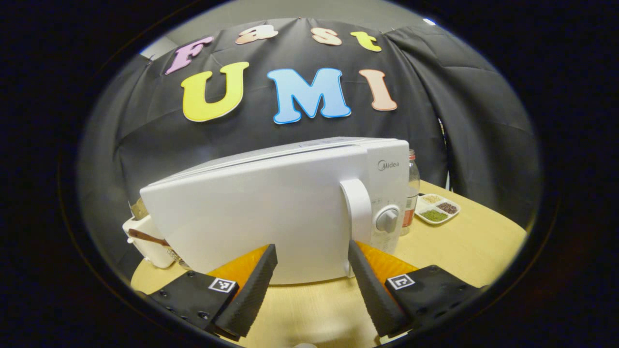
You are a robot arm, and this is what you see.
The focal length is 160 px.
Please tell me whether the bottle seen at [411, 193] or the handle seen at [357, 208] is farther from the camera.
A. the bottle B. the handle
A.
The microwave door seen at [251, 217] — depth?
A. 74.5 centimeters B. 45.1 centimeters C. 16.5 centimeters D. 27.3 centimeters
C.
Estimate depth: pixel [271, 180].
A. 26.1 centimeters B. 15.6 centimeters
B.
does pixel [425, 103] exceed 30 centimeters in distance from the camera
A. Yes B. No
A.
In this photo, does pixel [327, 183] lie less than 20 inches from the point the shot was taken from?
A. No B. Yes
B.
